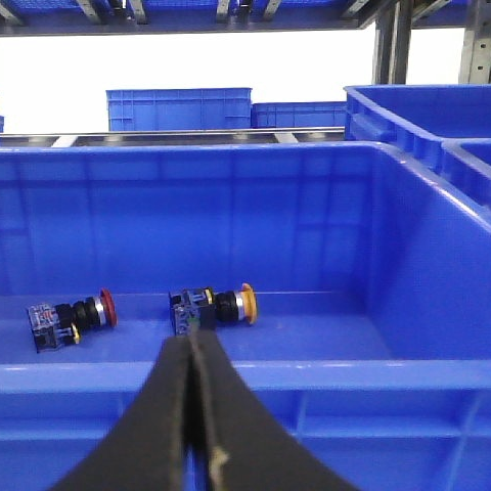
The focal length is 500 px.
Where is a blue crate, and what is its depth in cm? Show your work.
Location: (171, 107)
Endpoints: (109, 110), (250, 108)
Size in pixels = √((250 − 109)² + (110 − 108)²) = 141 px
Real size ≈ 42.3 cm
Distance from the camera = focal length × real size / size in pixels = 500 × 42.3 / 141 = 150.0 cm
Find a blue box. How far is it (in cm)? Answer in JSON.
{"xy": [375, 352], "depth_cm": 44.4}
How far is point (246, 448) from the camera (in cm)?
7.0
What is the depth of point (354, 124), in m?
0.704
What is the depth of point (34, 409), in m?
0.198
